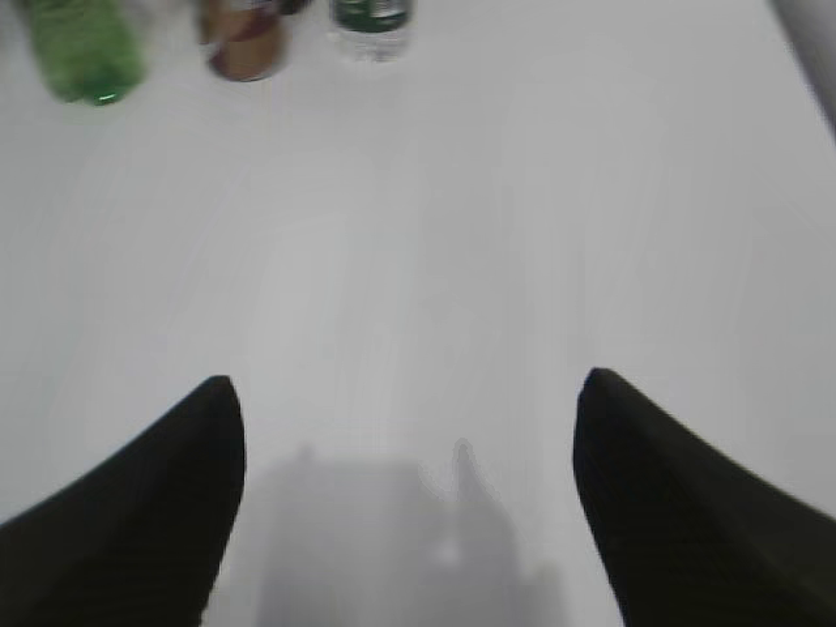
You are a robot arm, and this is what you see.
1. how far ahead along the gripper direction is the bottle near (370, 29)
314 millimetres
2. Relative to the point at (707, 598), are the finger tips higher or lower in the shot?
higher
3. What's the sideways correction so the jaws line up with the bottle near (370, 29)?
left by 20 millimetres
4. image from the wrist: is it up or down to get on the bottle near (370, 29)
up
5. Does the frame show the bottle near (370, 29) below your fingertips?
no
